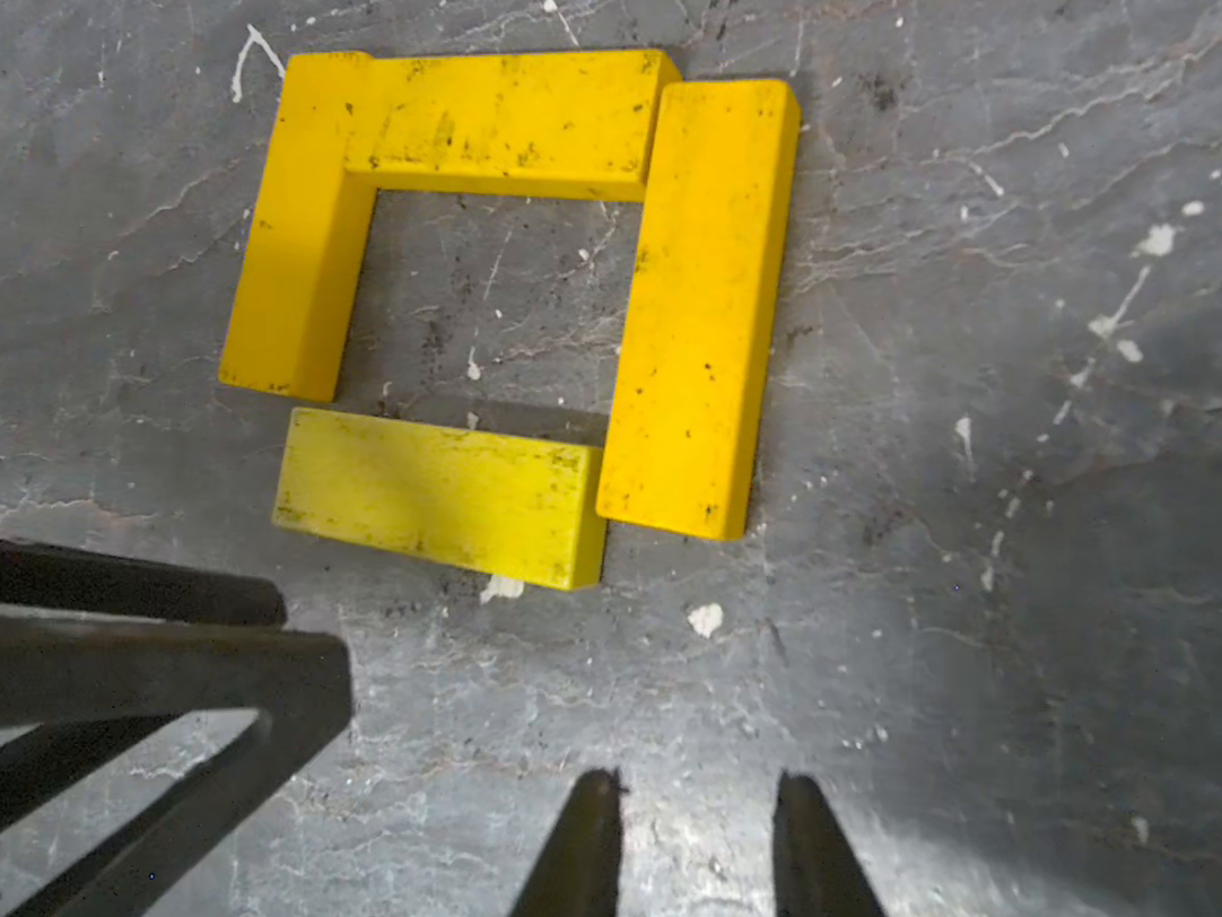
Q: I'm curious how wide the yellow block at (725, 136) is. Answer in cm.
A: 3.1
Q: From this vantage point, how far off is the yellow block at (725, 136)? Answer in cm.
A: 15.9
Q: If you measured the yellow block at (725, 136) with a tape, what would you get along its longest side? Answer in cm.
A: 8.8
